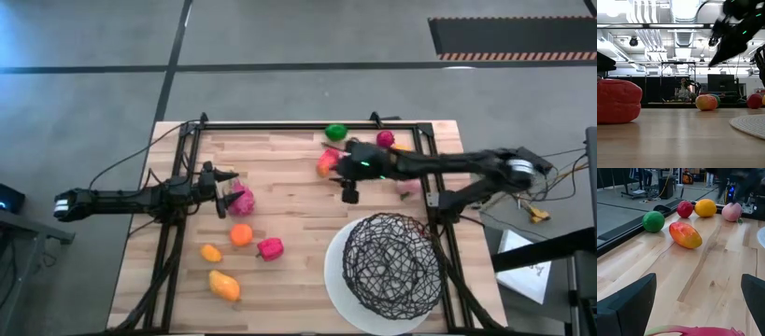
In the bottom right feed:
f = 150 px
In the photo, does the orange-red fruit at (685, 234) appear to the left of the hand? yes
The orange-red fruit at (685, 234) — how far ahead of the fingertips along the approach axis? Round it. About 29 centimetres along the axis.
